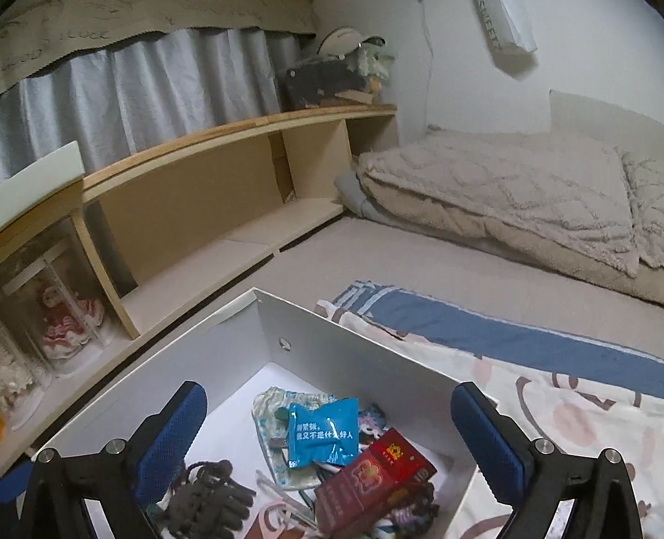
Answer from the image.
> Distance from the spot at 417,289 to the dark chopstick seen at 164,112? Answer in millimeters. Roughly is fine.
I can't find the dark chopstick in this picture.
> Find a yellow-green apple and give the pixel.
There isn't a yellow-green apple in this view.
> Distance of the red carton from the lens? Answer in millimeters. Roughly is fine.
Approximately 163mm.
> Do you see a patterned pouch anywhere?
Yes.
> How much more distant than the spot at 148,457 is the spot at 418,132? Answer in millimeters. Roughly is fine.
Approximately 893mm.
